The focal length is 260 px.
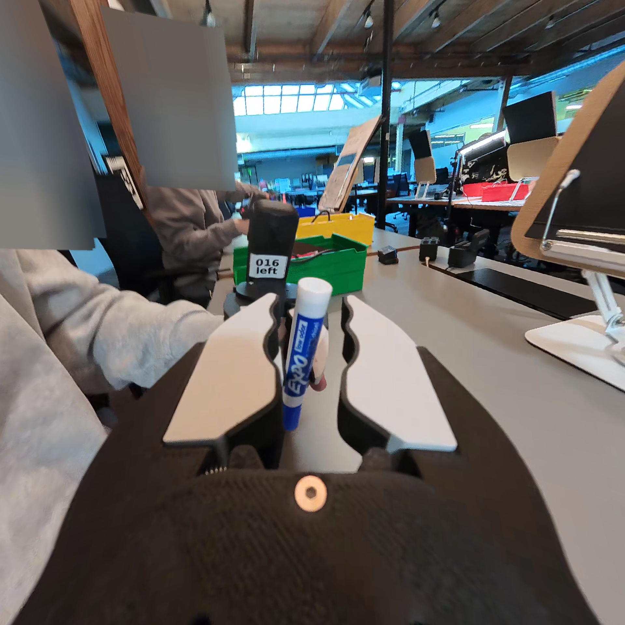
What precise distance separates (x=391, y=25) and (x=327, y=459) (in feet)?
6.393

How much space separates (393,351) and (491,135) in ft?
8.057

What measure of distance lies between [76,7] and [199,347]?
2176 mm

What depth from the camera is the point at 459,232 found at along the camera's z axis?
7.850 ft

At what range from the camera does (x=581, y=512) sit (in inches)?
7.57

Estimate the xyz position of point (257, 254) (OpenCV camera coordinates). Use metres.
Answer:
(-0.056, -0.059, 0.266)

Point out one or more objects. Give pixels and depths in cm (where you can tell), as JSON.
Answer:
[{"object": "marker", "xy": [302, 355], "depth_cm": 15.8}, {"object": "green bin", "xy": [324, 267], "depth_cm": 55.2}, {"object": "yellow bin", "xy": [338, 227]}]

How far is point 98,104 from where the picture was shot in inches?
175.99

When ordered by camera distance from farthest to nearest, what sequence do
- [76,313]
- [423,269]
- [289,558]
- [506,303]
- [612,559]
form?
[423,269]
[506,303]
[76,313]
[612,559]
[289,558]

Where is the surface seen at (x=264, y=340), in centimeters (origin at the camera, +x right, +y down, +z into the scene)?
(-1.8, 1.0, 9.6)

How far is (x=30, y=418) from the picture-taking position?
0.246 metres

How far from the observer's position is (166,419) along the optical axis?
0.068 meters

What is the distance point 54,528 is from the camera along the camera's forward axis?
221 mm

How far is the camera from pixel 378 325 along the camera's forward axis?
106 mm

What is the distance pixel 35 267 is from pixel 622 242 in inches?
24.95

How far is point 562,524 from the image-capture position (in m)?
0.186

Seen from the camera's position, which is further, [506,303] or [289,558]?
[506,303]

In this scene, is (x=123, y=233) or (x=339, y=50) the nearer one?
(x=123, y=233)
